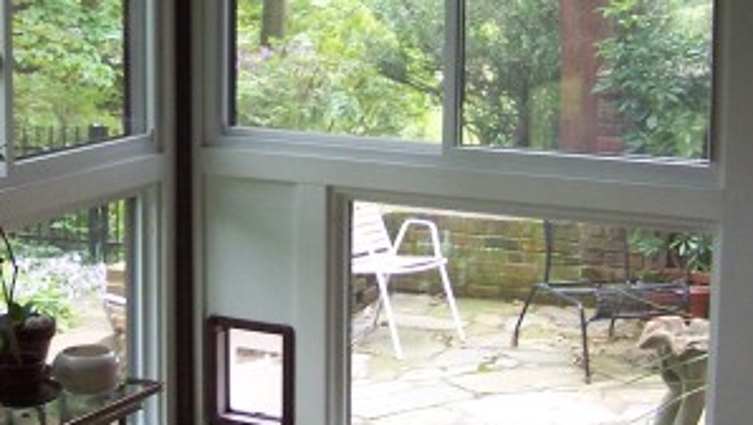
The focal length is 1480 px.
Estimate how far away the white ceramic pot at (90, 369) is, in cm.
356.1
